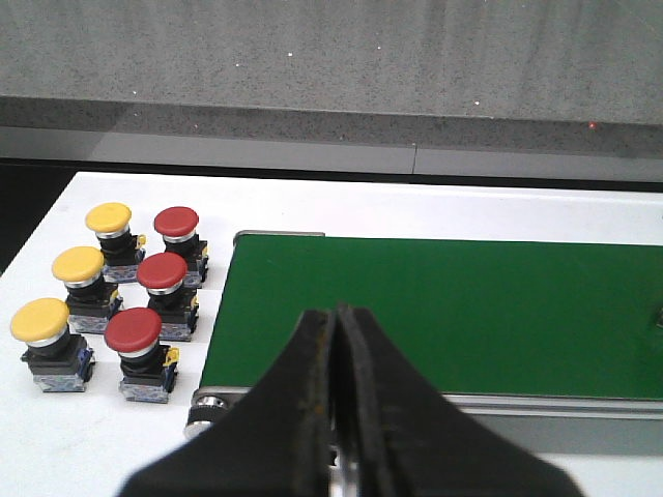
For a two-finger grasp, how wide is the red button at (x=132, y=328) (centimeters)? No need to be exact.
4cm
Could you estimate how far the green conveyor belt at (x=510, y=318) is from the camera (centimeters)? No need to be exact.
37cm
